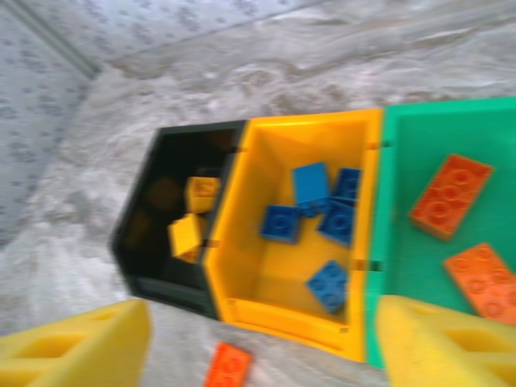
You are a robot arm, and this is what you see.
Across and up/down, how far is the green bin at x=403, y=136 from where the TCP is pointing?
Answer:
To aim the arm at the green bin at x=403, y=136, jog it 4.5 inches to the right and 0.3 inches up.
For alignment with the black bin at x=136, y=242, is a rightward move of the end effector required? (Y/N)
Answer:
N
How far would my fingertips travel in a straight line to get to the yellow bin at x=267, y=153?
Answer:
The straight-line distance between the gripper tips and the yellow bin at x=267, y=153 is 8.9 inches.
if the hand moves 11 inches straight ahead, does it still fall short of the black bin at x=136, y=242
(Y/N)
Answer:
N
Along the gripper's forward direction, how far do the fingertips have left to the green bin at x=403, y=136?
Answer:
Ignoring sideways offset, the green bin at x=403, y=136 is ahead of the fingertips along the tool axis by 6.8 inches.
